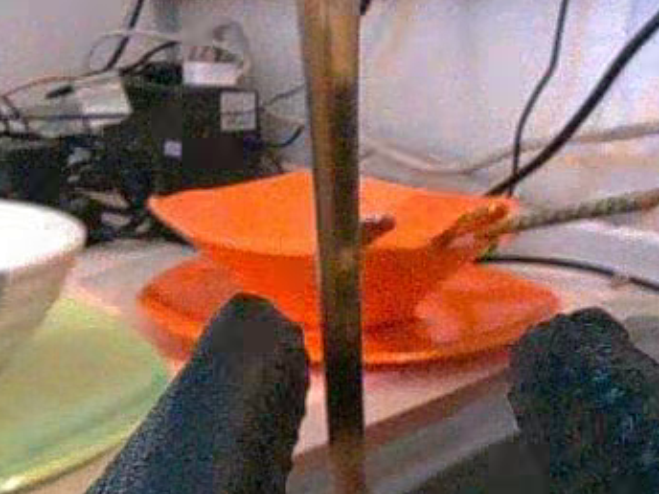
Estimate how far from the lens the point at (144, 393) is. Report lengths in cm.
about 30.8 centimeters
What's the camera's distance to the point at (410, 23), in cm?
about 62.8 centimeters
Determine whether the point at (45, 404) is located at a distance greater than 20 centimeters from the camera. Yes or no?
yes
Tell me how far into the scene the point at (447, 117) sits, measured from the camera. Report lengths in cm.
about 61.2 centimeters
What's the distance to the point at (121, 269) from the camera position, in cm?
about 52.7 centimeters
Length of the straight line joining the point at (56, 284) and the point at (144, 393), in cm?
about 6.0 centimeters
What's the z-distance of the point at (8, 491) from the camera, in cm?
about 24.2 centimeters
